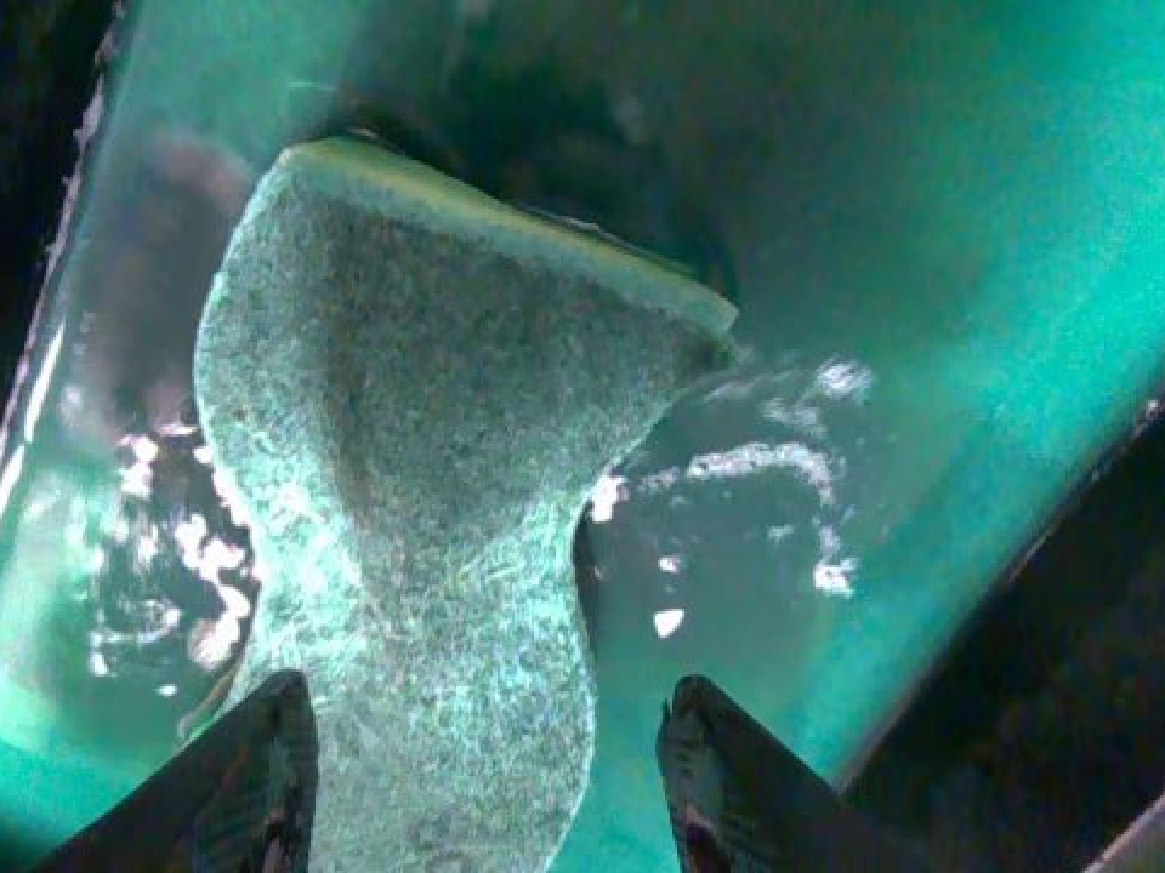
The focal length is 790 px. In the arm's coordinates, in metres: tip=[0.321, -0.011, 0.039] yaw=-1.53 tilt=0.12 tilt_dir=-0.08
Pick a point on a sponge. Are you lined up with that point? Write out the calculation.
Sponge: pixel (452, 350)
Spot straight below the gripper: (480, 577)
Offset right in the image ≈ -0.004 m
Offset up in the image ≈ 0.037 m
Image right, in the arm's axes = (cos(yaw), sin(yaw)) = (cos(-1.53), sin(-1.53)) = (0.041, -0.999)
Image up, in the arm's axes = (-sin(yaw), cos(yaw)) = (0.999, 0.041)
Move = offset right * image right + offset up * image up = -0.004 * (0.041, -0.999) + 0.037 * (0.999, 0.041) = (0.037, 0.006) m
Target = tip + move = (0.321, -0.011) + (0.037, 0.006) = (0.358, -0.005) m
Distance to move = sqrt(0.037^2 + 0.006^2) = 0.037 m
Lined up (within 0.02 m)? 0.037 >= 0.02, so no
